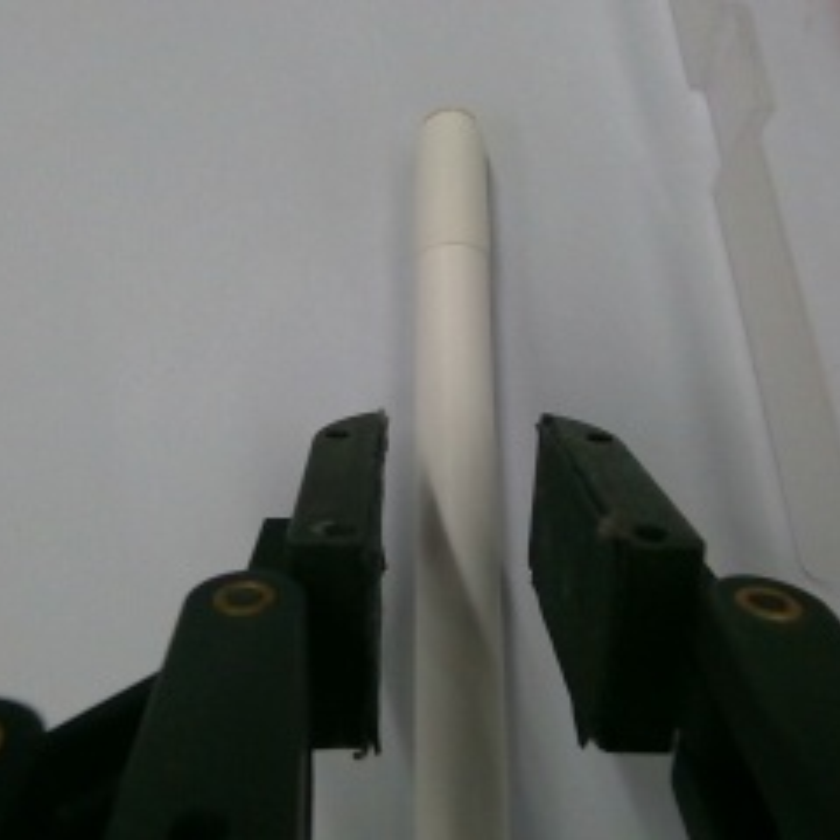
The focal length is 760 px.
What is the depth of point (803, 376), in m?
0.128
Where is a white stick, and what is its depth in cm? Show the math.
Position in the image: (460, 551)
Edge pixels: (418, 476), (495, 476)
Apparent size = 495 - 418 = 77 px
Actual size ≈ 1.2 cm
Depth = focal length · actual size / apparent size = 760 · 1.2 / 77 = 11.8 cm
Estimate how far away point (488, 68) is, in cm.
15.0
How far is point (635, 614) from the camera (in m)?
0.071
